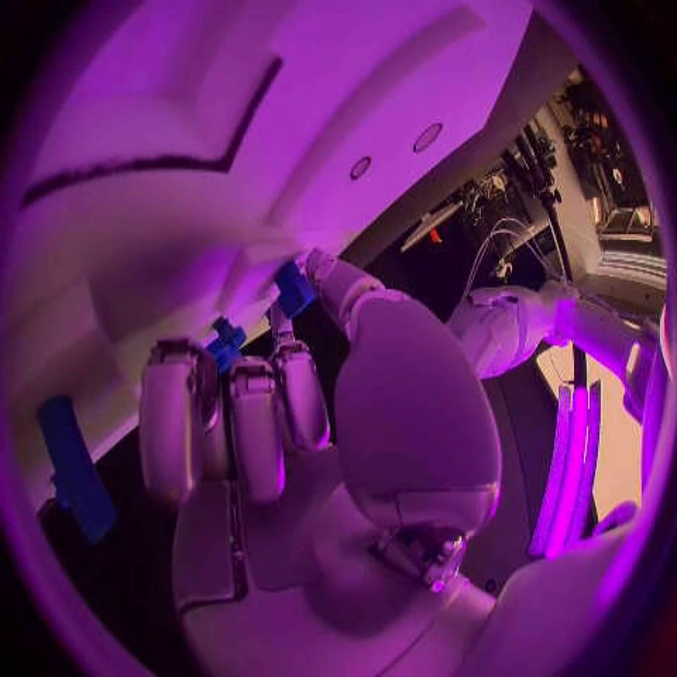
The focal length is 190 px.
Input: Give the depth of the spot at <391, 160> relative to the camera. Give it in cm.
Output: 8.4 cm.
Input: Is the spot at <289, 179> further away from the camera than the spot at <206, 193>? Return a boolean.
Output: True
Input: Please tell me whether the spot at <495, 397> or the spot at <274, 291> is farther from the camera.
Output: The spot at <495, 397>.
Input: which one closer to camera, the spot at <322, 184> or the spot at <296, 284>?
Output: The spot at <322, 184>.
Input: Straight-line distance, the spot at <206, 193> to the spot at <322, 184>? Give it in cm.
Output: 4.7 cm.
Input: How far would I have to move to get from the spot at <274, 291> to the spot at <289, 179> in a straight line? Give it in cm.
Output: 9.3 cm.
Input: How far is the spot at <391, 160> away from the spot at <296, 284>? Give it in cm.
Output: 8.2 cm.
